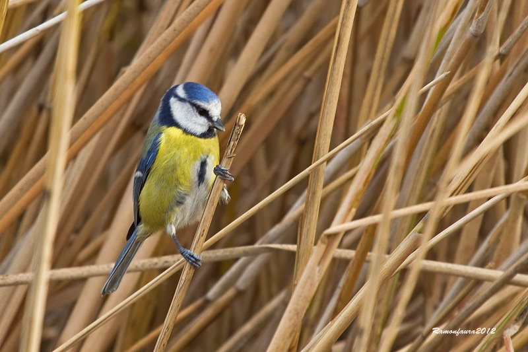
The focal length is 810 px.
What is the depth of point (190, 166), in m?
0.411
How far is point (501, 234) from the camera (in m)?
0.392
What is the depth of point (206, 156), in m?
0.410
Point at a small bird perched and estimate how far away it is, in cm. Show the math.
Pixel: (174, 171)
Edge pixels: (107, 294), (204, 88)
Apparent span = √((204 − 107)² + (294 − 88)²) = 228 px
True span ≈ 11.8 cm
Distance = focal length × true span ÷ apparent span = 810 × 11.8 ÷ 228 = 41.9 cm
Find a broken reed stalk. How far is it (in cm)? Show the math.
Pixel: (199, 236)
Edge pixels: (160, 349), (243, 113)
Apparent span = √((243 − 160)² + (349 − 113)²) = 250 px
True span ≈ 10.4 cm
Distance = focal length × true span ÷ apparent span = 810 × 10.4 ÷ 250 = 33.7 cm
